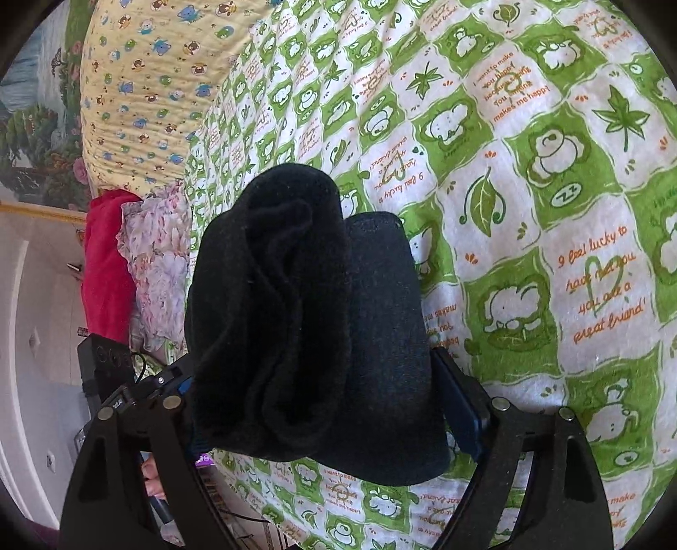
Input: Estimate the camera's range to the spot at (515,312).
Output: 7.8 centimetres.
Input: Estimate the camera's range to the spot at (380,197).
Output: 14.2 centimetres.
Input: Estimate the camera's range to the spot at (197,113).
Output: 40.4 centimetres.
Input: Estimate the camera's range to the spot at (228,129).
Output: 33.6 centimetres.
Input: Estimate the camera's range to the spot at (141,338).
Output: 60.0 centimetres.
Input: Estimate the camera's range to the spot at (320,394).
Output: 8.1 centimetres.
